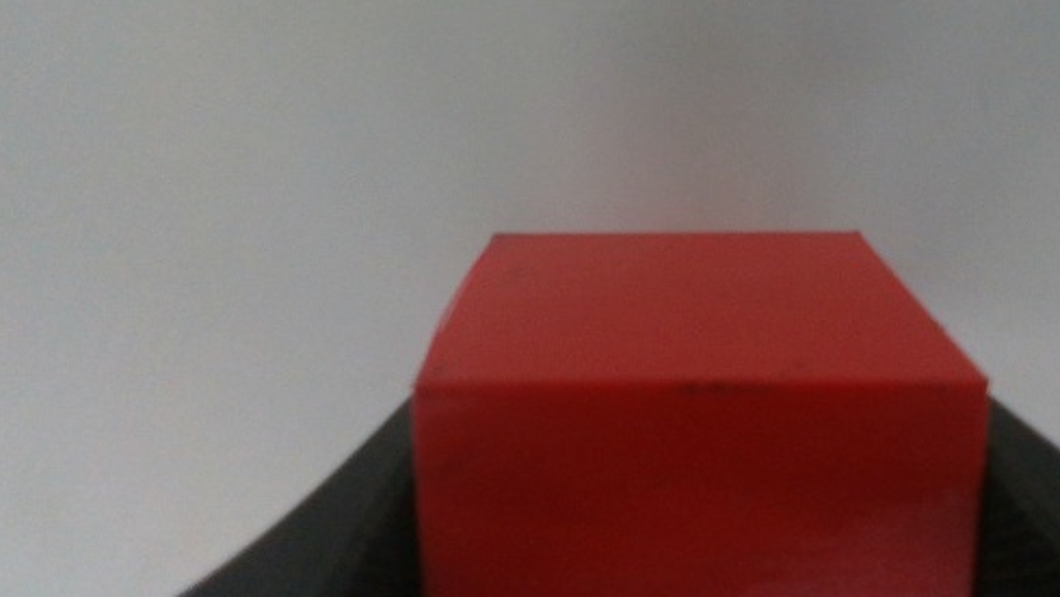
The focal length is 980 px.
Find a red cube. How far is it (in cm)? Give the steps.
Position in the image: (704, 405)
Endpoints: (414, 415), (985, 415)
Size in the image = 985 - 414 = 571 px
Physical size ≈ 5.3 cm
Depth = focal length * physical size / size in the image = 980 * 5.3 / 571 = 9.1 cm
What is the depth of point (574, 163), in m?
0.167
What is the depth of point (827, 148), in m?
0.166
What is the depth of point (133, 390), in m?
0.179
